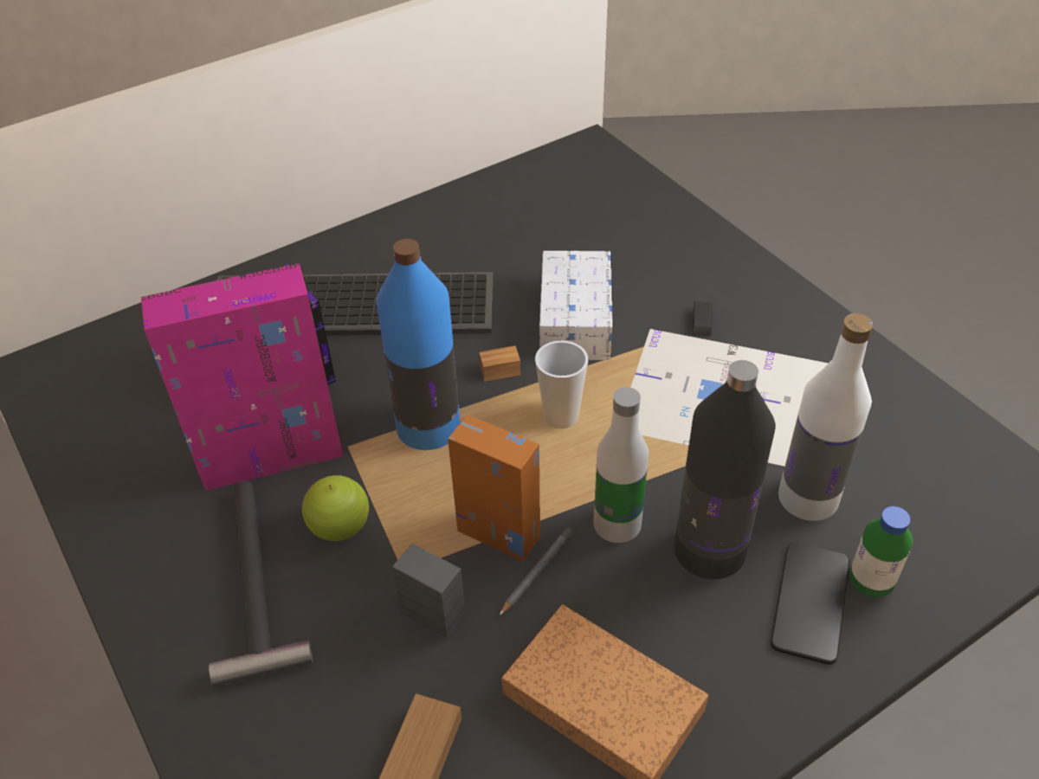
**Question:** farther from camera: the block at pixel (500, 363) or the bottle at pixel (418, 350)?
**Answer:** the block

**Question:** What's the range from the camera to the spot at pixel (753, 0)?
**Answer:** 3.40 m

**Question:** Is the spot at pixel (551, 414) nearer the camera than the spot at pixel (121, 655) is? (yes/no)
**Answer:** no

